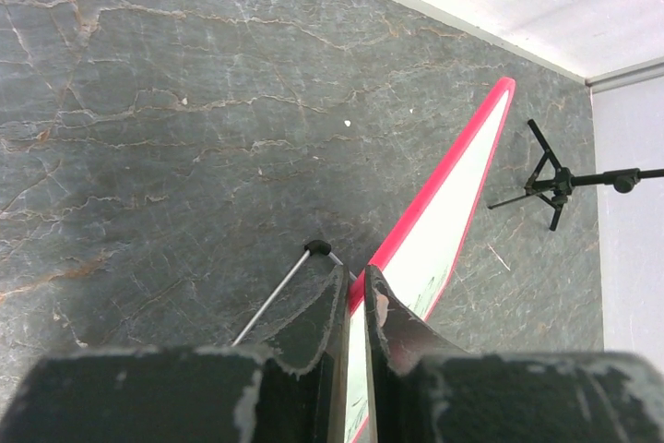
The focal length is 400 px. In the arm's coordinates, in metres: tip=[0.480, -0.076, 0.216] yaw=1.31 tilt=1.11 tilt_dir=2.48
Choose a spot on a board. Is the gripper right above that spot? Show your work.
Board: pixel (416, 234)
Spot straight below the gripper: (197, 265)
Gap right in the picture: about 0.037 m
Gap up in the picture: about 0.015 m
Picture right, in the arm's axes = (cos(yaw), sin(yaw)) = (cos(1.31), sin(1.31)) = (0.258, 0.966)
Picture up, in the arm's axes = (-sin(yaw), cos(yaw)) = (-0.966, 0.258)
Move = gap right * picture right + gap up * picture up = 0.037 * (0.258, 0.966) + 0.015 * (-0.966, 0.258) = (-0.005, 0.040) m
Goal = tip + move = (0.480, -0.076) + (-0.005, 0.040) = (0.475, -0.036) m
Distance to move = sqrt((-0.005)^2 + 0.040^2) = 0.040 m
Lined up (within 0.02 m)? 0.040 >= 0.02, so no
